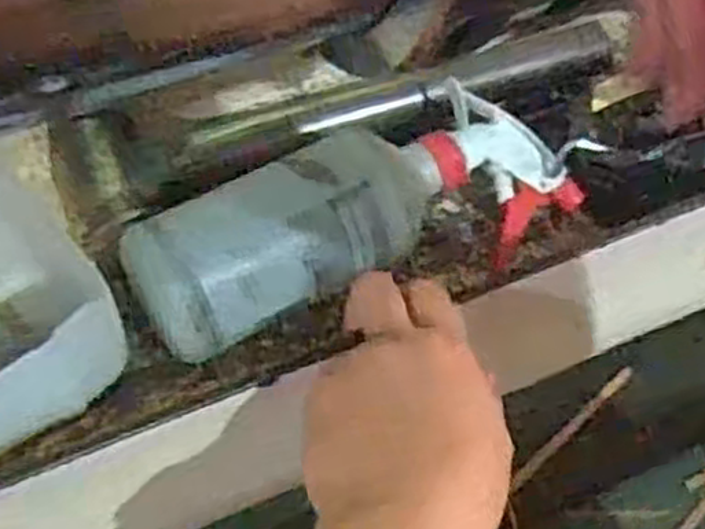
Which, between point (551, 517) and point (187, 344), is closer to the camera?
point (187, 344)

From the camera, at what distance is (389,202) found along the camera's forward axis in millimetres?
470

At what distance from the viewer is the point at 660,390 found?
0.88 m

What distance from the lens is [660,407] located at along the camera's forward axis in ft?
2.88

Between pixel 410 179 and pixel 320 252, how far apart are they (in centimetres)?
5.7

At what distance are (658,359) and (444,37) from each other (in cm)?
47.3

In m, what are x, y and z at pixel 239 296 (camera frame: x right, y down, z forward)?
(-0.050, 0.014, 0.447)

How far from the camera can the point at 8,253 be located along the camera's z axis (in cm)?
51.4

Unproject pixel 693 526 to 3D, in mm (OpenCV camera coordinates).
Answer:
(292, 225, 834)

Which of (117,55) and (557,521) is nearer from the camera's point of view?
(117,55)

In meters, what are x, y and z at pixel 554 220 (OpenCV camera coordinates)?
(0.106, -0.023, 0.519)

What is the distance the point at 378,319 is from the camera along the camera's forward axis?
0.41m

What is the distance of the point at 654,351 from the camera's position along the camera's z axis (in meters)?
0.89

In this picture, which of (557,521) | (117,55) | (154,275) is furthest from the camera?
(557,521)

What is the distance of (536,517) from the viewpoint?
83.6 centimetres

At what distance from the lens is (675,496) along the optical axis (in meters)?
0.85

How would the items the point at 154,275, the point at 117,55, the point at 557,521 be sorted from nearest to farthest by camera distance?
the point at 154,275 < the point at 117,55 < the point at 557,521

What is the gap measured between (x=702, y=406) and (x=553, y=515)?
0.17 metres

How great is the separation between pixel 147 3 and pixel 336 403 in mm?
233

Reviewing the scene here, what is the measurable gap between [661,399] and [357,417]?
0.59 m

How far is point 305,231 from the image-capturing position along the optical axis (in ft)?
1.52

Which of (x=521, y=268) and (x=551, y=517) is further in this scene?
(x=551, y=517)

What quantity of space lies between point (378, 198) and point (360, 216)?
0.01 meters
